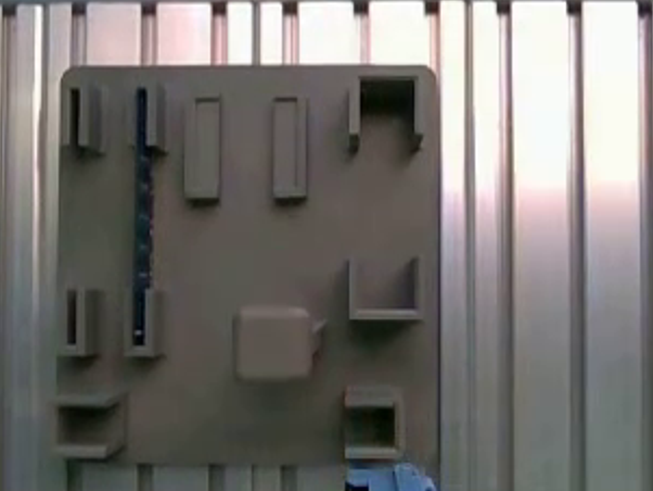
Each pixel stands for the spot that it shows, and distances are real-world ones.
distance between the spot at <634, 387> and the spot at <647, 9> - 21.1 centimetres.
measured distance the spot at <94, 285> to the spot at <200, 105> - 11.3 centimetres.
distance the spot at <274, 200> to the spot at <582, 164> - 17.1 centimetres.
depth of the spot at <94, 285> - 46.8 centimetres.
the spot at <634, 387> distance to camera - 46.0 centimetres.
